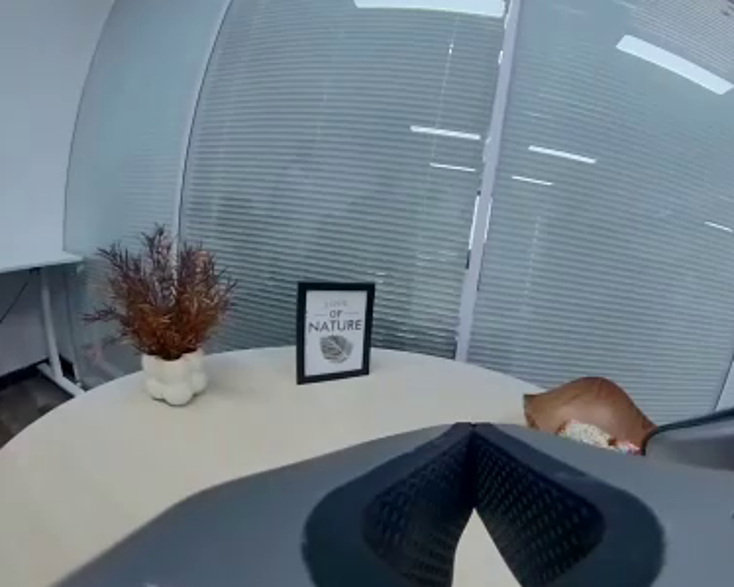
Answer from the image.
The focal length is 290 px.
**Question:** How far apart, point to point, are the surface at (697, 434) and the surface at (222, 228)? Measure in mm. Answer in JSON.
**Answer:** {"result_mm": 1206}

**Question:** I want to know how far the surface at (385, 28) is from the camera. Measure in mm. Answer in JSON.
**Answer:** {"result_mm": 772}

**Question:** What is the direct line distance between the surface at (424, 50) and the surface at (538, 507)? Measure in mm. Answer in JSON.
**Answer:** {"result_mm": 1062}

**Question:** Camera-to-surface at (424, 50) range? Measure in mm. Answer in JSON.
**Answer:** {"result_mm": 748}

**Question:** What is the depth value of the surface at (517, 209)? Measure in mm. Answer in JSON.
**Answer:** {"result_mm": 736}

